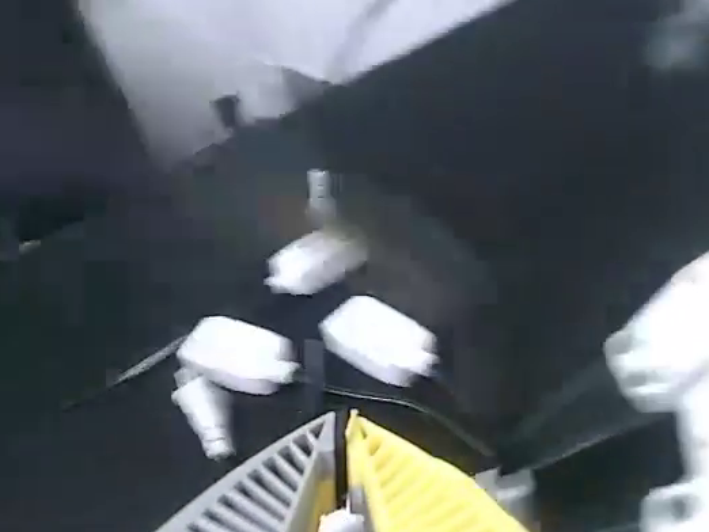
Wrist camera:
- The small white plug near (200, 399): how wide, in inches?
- 0.8 inches, roughly.
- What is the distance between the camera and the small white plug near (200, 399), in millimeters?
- Maybe 309 millimeters.
